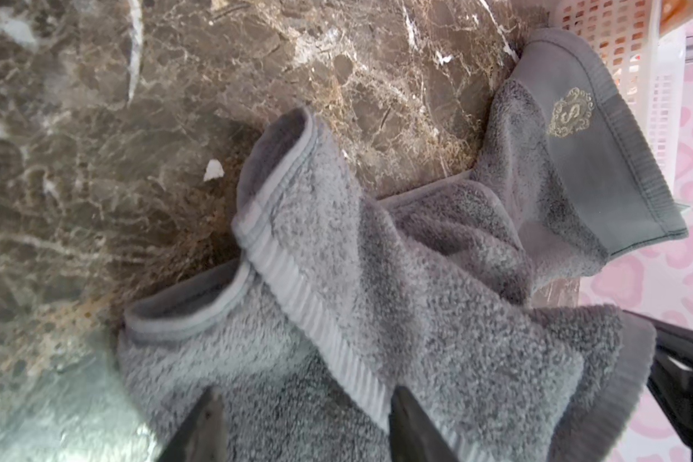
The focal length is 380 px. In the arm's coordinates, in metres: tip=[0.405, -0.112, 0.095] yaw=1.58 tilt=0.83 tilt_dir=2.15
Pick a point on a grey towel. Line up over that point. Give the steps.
Grey towel: pixel (369, 295)
Going straight down, the gripper lands at: (203, 343)
Gap right in the image ≈ 0.089 m
Gap up in the image ≈ -0.003 m
Image right, in the arm's axes = (cos(yaw), sin(yaw)) = (cos(1.58), sin(1.58)) = (-0.009, 1.000)
Image up, in the arm's axes = (-sin(yaw), cos(yaw)) = (-1.000, -0.009)
Move = gap right * image right + gap up * image up = 0.089 * (-0.009, 1.000) + (-0.003) * (-1.000, -0.009) = (0.002, 0.089) m
New position = tip + move = (0.405, -0.112) + (0.002, 0.089) = (0.407, -0.023) m
Length of the move = sqrt(0.002^2 + 0.089^2) = 0.089 m
Lined up already (within 0.02 m)? 0.089 >= 0.02, so no
